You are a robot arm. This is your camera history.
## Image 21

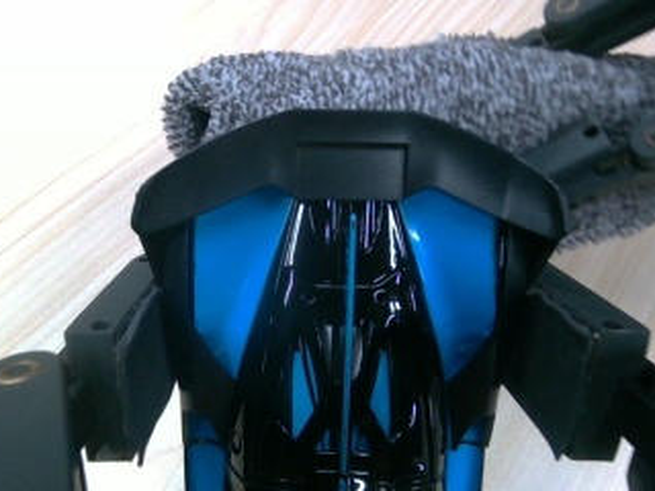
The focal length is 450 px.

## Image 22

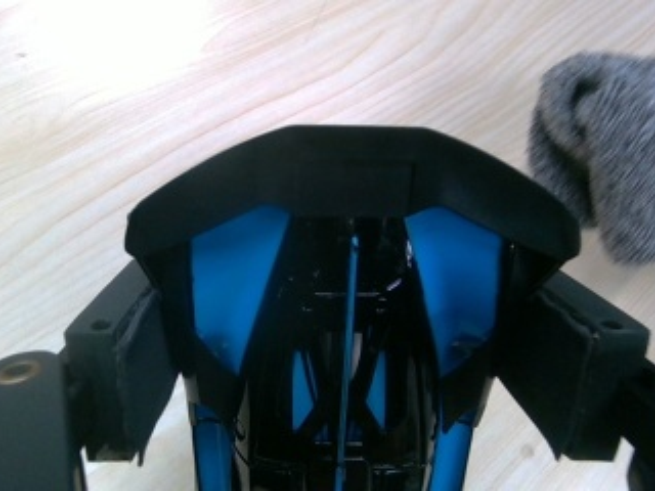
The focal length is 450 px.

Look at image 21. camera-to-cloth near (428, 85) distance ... 10.0 centimeters
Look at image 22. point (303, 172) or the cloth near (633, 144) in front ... Point (303, 172)
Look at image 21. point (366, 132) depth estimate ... 6.7 centimeters
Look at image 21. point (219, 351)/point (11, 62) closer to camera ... Point (219, 351)
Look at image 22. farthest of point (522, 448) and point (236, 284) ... Point (522, 448)
